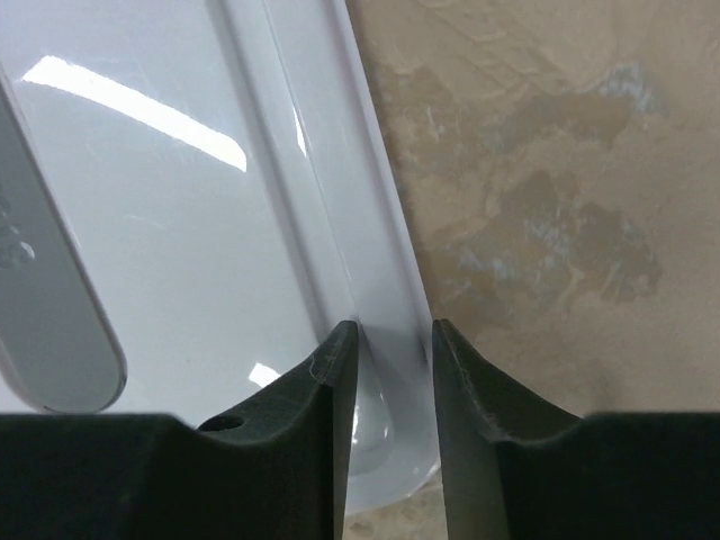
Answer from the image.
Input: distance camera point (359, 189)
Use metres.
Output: ~0.151 meters
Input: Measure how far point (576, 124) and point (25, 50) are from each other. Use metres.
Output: ~0.161 meters
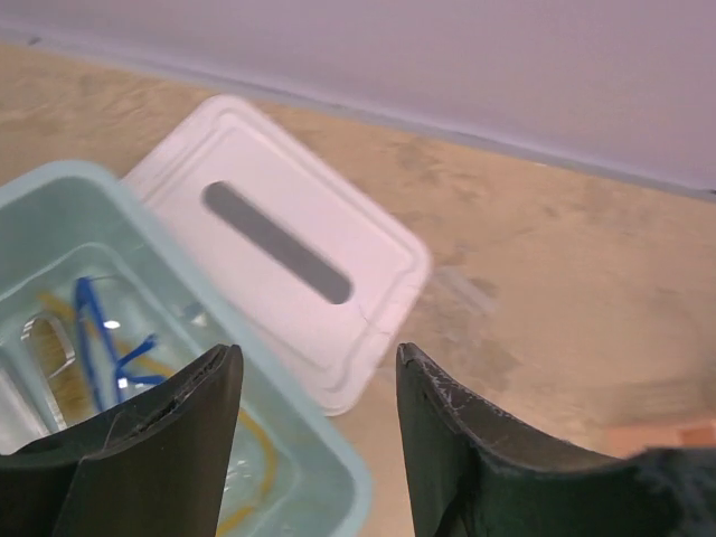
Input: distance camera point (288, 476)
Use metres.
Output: ~0.387 meters
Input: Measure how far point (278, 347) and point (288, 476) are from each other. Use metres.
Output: ~0.109 meters
